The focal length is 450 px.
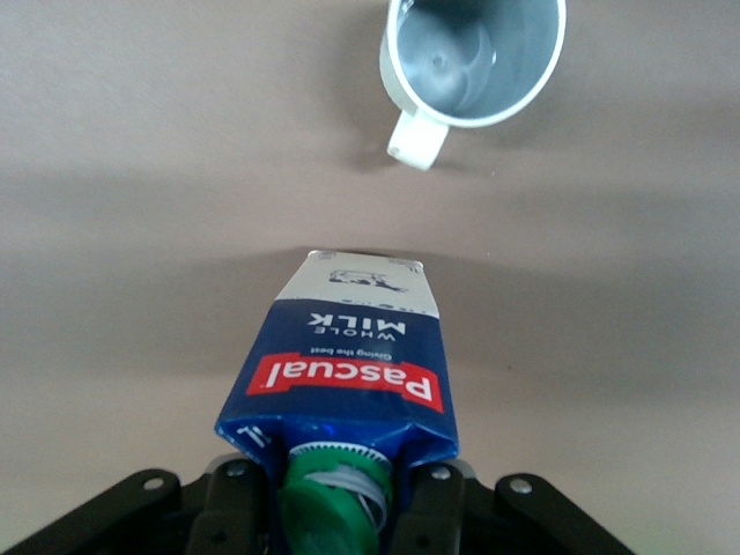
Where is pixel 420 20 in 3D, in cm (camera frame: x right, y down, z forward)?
(2.9, -16.4, 27.9)

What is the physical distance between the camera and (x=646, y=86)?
0.300 metres

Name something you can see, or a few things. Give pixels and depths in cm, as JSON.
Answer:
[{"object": "green cap", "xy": [338, 491], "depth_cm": 10.6}, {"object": "milk", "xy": [342, 371], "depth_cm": 12.9}]

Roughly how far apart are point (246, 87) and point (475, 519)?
28.0 centimetres

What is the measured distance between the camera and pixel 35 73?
281 mm

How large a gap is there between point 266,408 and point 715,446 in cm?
45.5

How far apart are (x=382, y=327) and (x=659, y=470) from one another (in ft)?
1.271

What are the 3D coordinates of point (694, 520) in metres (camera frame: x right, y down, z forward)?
(0.307, 0.229, 0.427)

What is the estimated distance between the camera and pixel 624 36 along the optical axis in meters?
0.290

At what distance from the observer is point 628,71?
0.297 m

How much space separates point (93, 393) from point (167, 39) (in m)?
0.269

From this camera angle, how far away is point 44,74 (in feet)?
0.924

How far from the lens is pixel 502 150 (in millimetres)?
309

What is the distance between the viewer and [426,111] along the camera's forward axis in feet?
0.686

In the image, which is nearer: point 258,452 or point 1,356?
point 258,452

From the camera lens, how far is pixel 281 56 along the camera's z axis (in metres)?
0.285

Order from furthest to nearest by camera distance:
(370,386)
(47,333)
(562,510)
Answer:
(47,333) > (370,386) > (562,510)
